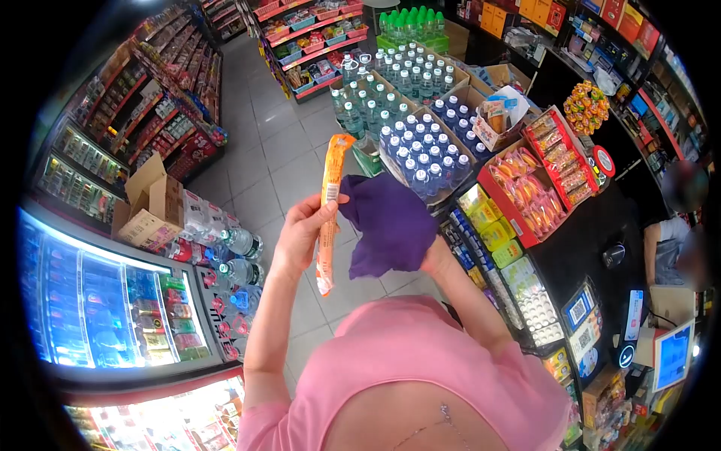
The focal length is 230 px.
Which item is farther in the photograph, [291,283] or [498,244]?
[498,244]

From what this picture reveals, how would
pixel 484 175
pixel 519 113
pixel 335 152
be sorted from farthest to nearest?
pixel 519 113
pixel 484 175
pixel 335 152

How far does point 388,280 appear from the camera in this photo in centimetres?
132.6

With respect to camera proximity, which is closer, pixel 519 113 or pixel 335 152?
pixel 335 152

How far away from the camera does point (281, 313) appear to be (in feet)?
1.006

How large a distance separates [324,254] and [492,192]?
0.441 m

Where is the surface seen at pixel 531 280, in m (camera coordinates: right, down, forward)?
(0.466, 0.148, 0.535)

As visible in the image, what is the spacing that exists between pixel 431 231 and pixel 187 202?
122.2cm

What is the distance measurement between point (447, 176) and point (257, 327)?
2.427ft

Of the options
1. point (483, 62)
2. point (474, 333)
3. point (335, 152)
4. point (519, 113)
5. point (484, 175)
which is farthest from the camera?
point (483, 62)

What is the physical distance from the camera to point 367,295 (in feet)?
4.274

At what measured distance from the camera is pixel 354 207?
0.372 meters

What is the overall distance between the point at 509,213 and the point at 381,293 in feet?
3.052

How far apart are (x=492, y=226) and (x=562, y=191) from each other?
0.241m

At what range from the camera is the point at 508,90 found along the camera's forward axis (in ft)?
1.891

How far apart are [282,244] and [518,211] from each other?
511 mm

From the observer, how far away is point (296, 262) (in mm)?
296

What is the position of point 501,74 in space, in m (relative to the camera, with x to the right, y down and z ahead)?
(0.644, -0.757, 0.802)

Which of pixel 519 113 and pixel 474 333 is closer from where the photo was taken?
pixel 474 333

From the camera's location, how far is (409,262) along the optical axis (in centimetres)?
37.5

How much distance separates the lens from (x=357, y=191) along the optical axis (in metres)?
0.366

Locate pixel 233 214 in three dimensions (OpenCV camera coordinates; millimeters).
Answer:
(-1037, -112, 1541)

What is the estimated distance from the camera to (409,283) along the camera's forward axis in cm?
132.9
